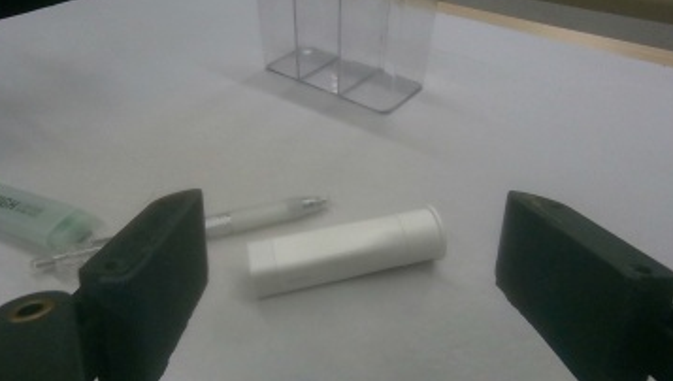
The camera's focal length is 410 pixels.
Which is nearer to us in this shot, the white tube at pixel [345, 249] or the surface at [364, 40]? the white tube at pixel [345, 249]
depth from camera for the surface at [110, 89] 12.8 in
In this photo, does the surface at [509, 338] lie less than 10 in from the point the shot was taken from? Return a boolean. true
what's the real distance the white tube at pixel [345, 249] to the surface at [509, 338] 3.0 in
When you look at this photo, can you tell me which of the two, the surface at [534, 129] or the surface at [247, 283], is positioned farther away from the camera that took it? the surface at [534, 129]
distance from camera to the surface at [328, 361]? 6.5 in
